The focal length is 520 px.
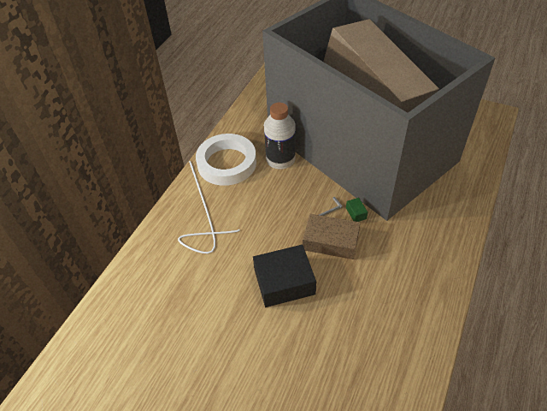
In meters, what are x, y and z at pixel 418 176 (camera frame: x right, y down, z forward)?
(0.235, -0.046, 0.840)

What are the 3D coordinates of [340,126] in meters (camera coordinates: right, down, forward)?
(0.106, -0.125, 0.816)

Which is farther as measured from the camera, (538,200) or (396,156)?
(538,200)

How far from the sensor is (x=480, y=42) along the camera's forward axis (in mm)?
2221

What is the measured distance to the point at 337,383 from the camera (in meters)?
0.69

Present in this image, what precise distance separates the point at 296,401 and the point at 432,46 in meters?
0.58

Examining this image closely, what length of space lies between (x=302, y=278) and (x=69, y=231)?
75.3cm

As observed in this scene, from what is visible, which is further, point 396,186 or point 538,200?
point 538,200

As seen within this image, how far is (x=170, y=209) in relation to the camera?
2.930 ft

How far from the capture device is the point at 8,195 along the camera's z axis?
41.55 inches

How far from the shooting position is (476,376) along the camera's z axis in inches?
51.56

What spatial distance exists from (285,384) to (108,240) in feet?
2.92

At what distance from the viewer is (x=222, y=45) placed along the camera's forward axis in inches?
89.59

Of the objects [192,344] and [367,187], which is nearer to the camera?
[192,344]

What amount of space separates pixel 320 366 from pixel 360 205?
10.92 inches

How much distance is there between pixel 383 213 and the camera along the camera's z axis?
33.70 inches

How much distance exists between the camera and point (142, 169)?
1484 mm
